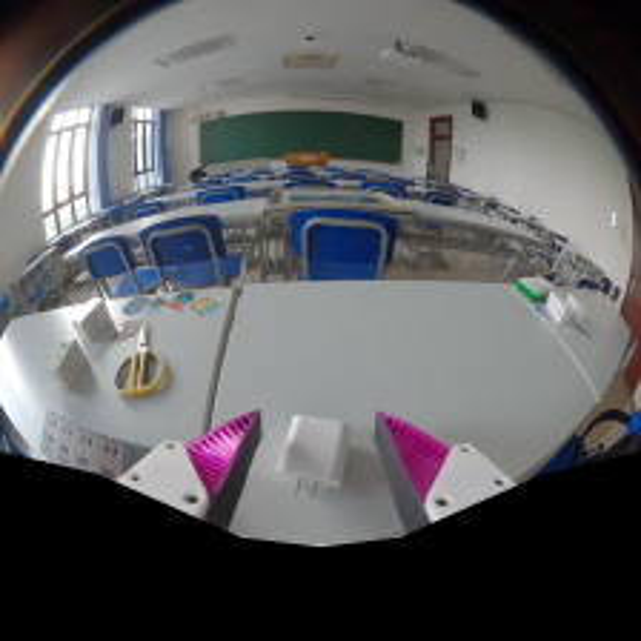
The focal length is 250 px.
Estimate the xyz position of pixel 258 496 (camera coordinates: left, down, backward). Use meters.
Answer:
(0.050, 0.144, -0.161)

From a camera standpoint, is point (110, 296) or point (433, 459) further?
point (110, 296)

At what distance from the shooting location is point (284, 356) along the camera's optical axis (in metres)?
0.29

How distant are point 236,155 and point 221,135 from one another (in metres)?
0.78

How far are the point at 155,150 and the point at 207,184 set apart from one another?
472.4 cm

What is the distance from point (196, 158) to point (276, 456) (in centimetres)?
737.9

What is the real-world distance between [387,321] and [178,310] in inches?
13.03

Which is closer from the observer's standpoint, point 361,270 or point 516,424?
point 516,424

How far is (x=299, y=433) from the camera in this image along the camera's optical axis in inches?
6.70

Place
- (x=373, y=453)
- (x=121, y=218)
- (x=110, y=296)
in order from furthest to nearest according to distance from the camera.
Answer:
1. (x=121, y=218)
2. (x=110, y=296)
3. (x=373, y=453)

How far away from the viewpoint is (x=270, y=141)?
205.85 inches

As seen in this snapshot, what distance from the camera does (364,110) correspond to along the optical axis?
4.97m

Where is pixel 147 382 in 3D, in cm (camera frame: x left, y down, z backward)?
(21.0, 7.6, -24.2)

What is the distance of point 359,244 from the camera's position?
0.86 metres

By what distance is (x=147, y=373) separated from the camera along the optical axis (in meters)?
0.25

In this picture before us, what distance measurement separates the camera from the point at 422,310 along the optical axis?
0.38 metres

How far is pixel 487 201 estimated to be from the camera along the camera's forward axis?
3337 mm

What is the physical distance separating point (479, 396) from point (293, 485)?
22.5 cm

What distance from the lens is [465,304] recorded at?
1.314 feet

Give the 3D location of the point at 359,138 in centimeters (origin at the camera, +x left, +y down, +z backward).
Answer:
(-105.5, -499.0, -552.3)

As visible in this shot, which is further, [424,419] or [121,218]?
[121,218]

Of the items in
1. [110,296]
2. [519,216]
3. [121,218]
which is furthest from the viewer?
[121,218]

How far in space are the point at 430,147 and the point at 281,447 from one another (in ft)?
25.09
